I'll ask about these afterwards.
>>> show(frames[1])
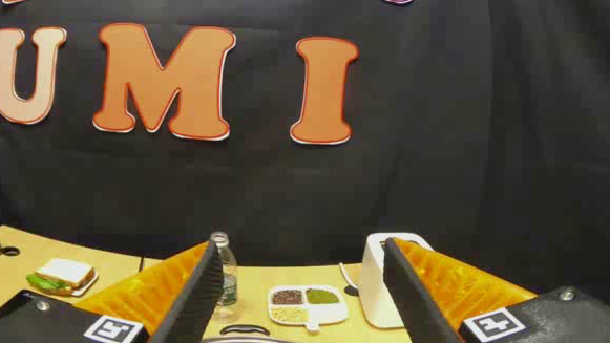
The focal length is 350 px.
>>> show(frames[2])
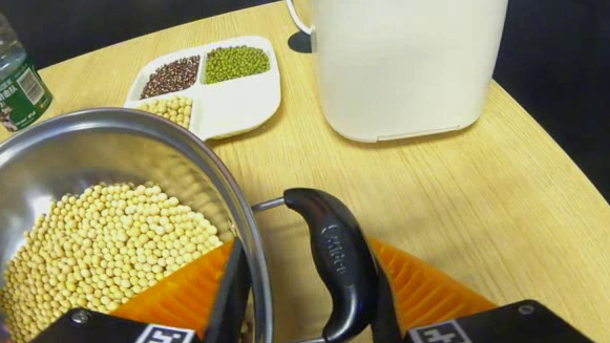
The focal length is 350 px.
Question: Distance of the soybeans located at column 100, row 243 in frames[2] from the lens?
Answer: ~18.7 cm.

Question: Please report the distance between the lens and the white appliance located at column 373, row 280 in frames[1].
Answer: ~59.0 cm.

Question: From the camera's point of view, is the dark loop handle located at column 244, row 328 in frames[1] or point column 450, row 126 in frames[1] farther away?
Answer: Point column 450, row 126 in frames[1].

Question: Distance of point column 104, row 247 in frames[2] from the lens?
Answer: ~18.5 cm.

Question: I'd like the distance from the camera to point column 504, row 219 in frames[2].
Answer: ~17.6 cm.

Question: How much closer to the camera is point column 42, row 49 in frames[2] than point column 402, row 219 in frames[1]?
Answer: 50.8 cm.

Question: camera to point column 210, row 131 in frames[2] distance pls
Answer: ~25.3 cm.

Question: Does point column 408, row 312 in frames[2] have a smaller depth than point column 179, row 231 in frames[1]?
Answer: Yes.

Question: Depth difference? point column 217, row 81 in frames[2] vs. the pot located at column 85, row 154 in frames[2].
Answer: ~9.6 cm.

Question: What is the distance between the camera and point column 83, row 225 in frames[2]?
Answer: ~19.7 cm.

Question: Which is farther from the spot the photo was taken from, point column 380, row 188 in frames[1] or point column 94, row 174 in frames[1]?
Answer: Point column 380, row 188 in frames[1].

